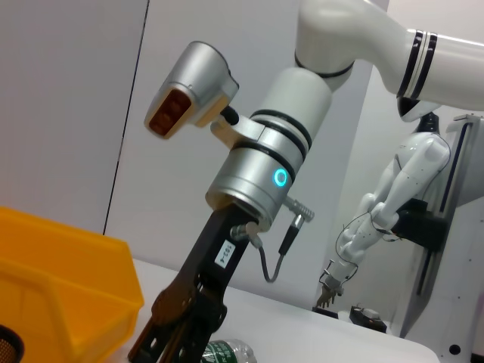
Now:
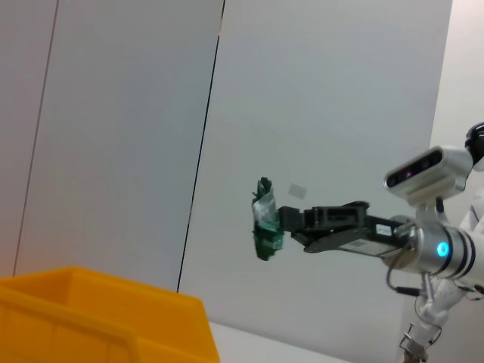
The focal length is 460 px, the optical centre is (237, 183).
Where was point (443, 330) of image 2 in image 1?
[359, 268]
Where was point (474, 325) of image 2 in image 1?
[387, 264]
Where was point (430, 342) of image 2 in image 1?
[347, 278]
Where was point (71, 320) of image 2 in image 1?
out of view
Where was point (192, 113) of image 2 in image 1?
[124, 41]
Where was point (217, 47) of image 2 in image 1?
out of view
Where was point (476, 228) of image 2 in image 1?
[398, 176]
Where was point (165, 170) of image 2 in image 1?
[93, 103]
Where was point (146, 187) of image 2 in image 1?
[70, 120]
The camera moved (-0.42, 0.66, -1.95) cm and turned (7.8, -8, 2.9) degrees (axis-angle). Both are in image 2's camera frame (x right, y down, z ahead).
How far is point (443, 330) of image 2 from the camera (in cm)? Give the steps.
Match in image 1: (359, 268)
Lens distortion: small
Without the rotation = (359, 268) rotated by (-7.8, 8, -2.9) degrees = (443, 332)
Shift in y = 332 - 330 = 2 px, too small to triangulate
Depth ~ 218.4 cm
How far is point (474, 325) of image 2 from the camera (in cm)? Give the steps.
Match in image 1: (387, 264)
Lens distortion: small
Without the rotation = (387, 264) rotated by (-7.8, 8, -2.9) degrees = (475, 327)
Shift in y = 327 - 325 = 2 px, too small to triangulate
Depth ~ 213.5 cm
